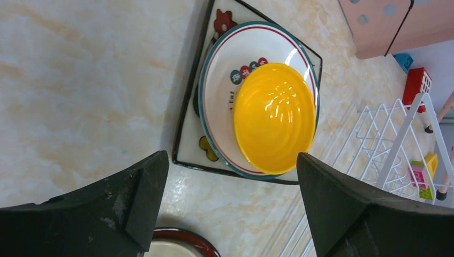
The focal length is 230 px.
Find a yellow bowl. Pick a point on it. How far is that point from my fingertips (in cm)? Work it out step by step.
Where the fingertips would meet: at (230, 158), depth ≈ 14.9 cm
Yellow bowl: at (273, 108), depth ≈ 27.7 cm
Ahead = object depth - fingertip depth = 27.7 - 14.9 = 12.8 cm
Right of the fingertips ≈ 5.1 cm
Down from the fingertips ≈ -4.3 cm
Total distance = √(ahead² + right² + down²) = √(12.8² + 5.1² + (-4.3)²) = 14.4 cm
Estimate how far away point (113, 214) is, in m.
0.082
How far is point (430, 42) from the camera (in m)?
0.359
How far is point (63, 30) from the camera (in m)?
0.207
